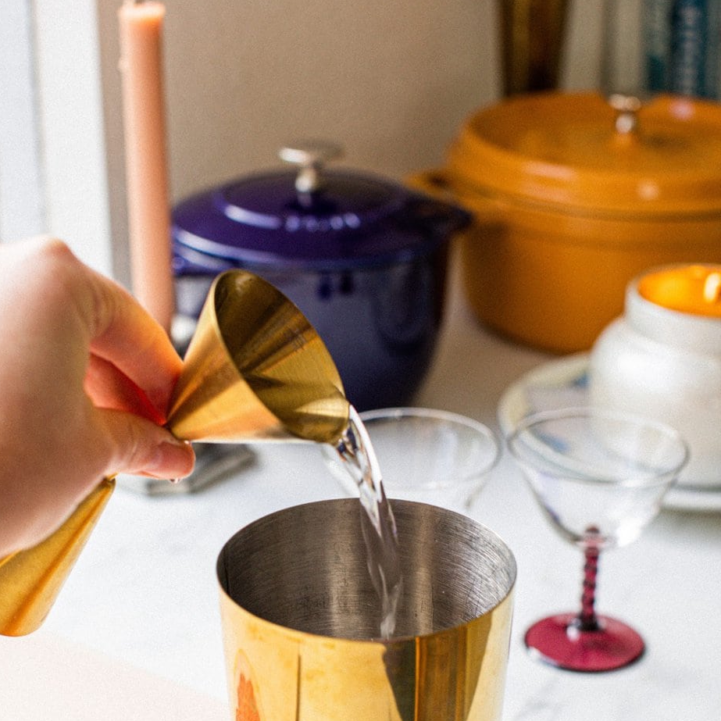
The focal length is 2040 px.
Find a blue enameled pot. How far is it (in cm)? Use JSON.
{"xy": [330, 263], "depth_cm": 104.3}
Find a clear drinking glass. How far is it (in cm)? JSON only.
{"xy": [594, 515], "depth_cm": 90.9}
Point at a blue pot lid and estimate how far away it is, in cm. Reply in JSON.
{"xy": [311, 219], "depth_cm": 106.5}
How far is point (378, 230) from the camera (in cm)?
106.8
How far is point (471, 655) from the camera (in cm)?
63.2
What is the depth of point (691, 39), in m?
1.45
